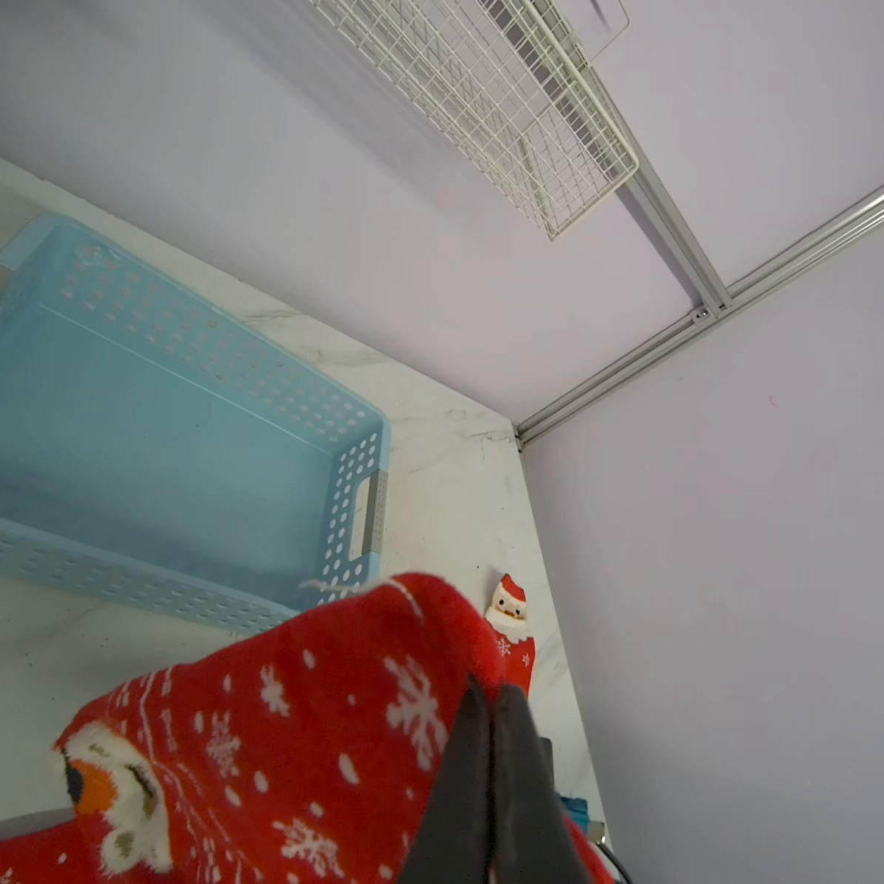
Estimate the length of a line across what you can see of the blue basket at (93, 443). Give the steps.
True size: about 21.5 cm
Edge pixels: (82, 592), (160, 274)
Size in pixels = sqrt((160 - 82)^2 + (592 - 274)^2) = 327 px
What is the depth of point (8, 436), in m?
0.328
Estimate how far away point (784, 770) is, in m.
0.563
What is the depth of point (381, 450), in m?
0.483
